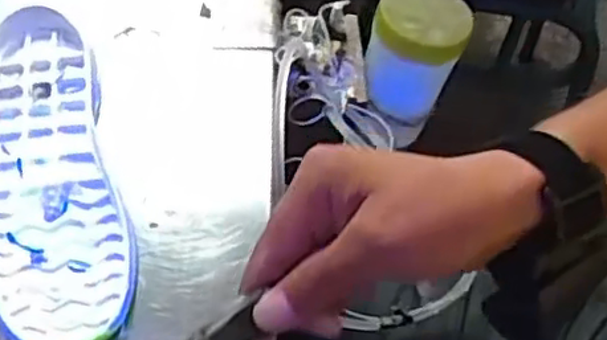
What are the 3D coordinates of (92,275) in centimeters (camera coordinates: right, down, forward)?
(-12.6, 6.3, 46.6)

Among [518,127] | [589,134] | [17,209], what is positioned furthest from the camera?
[518,127]

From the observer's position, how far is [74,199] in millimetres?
489

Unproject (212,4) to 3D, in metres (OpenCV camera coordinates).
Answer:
(-0.068, -0.123, 0.581)

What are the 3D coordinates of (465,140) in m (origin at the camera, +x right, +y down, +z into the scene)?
(0.204, -0.037, 1.016)

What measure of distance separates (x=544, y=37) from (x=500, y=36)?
5.3 cm

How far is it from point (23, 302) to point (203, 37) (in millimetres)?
231

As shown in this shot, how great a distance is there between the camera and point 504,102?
0.985 m

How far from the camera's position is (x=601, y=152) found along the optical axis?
0.373 m

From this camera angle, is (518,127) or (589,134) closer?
(589,134)

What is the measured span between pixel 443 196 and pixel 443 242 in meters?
0.020

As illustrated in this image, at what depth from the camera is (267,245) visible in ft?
1.202

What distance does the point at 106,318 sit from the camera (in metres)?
0.449

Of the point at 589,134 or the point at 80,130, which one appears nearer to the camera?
the point at 589,134

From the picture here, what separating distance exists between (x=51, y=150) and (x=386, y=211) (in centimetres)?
25.9

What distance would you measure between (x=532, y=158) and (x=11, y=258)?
30.2 centimetres

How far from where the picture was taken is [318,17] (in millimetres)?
628

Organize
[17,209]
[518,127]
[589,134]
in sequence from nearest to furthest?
[589,134]
[17,209]
[518,127]

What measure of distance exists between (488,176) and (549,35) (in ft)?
1.994

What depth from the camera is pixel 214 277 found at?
480 mm

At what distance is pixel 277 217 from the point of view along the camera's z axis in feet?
1.199

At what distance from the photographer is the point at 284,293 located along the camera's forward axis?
13.84 inches
